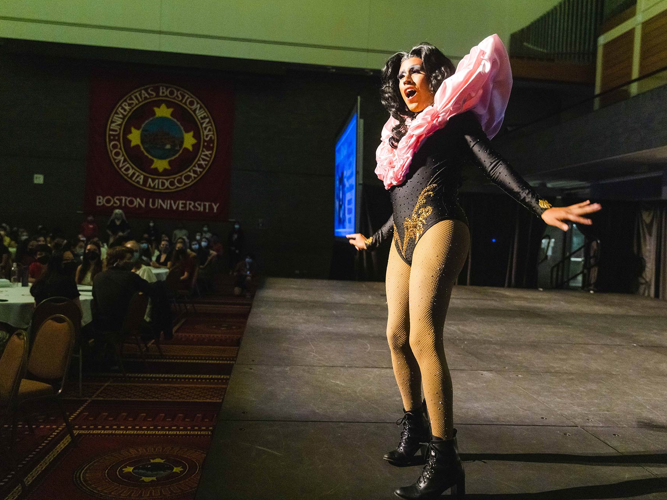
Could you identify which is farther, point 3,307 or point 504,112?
point 3,307

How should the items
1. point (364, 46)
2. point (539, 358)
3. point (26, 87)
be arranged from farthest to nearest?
point (26, 87), point (364, 46), point (539, 358)

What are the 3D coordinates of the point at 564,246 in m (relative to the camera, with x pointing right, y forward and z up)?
(4.44, 11.04, 0.07)

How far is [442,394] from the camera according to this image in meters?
1.43

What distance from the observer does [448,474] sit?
139cm

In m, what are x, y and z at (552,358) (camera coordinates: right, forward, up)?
(1.33, 3.48, -0.66)

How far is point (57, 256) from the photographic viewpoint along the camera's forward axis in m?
3.94

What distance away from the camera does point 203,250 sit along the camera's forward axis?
394 inches

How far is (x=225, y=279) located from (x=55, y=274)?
26.1ft

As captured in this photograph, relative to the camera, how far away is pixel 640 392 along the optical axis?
2657mm

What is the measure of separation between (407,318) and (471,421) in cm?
69

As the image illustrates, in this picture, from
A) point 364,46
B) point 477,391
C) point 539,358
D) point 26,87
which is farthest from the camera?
point 26,87

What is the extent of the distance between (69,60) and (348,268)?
24.0 feet

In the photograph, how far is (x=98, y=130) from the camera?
40.0 ft

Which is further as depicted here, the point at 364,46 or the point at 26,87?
the point at 26,87

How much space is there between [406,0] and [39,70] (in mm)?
7792

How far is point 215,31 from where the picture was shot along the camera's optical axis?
10.0 m

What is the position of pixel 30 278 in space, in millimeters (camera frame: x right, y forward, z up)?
(-2640, 5044, -252)

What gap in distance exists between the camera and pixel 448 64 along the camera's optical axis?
1.61 meters

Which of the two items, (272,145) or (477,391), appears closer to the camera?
(477,391)

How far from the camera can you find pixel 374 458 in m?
1.64

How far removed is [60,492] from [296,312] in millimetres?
2843

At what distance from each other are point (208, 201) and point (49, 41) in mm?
4219
